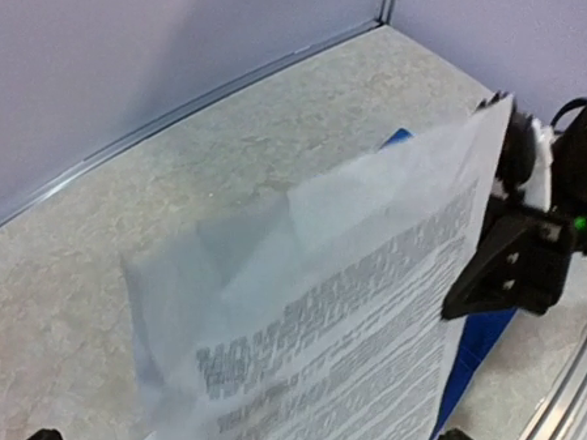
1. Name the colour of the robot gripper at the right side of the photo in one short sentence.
The gripper is black.
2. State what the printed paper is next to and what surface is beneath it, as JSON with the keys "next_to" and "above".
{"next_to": "black gripper", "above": "speckled tabletop"}
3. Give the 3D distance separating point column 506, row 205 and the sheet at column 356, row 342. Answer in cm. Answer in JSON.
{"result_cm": 16}
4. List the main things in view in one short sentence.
A printed sheet of paper, a blue item, a black robot gripper, a speckled tabletop and partition panels are in view.
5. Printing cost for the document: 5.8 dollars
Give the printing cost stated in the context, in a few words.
5.8 dollars
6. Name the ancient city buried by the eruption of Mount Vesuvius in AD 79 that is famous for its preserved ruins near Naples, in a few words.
Pompeii
